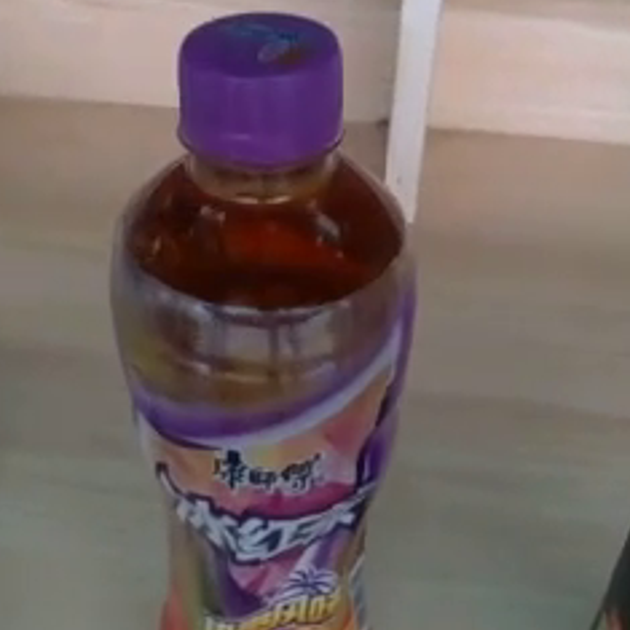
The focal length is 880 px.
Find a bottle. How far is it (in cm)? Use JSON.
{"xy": [261, 277], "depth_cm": 14.4}
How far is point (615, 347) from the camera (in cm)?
39.3
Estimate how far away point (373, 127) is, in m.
0.547
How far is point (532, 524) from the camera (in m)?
0.321
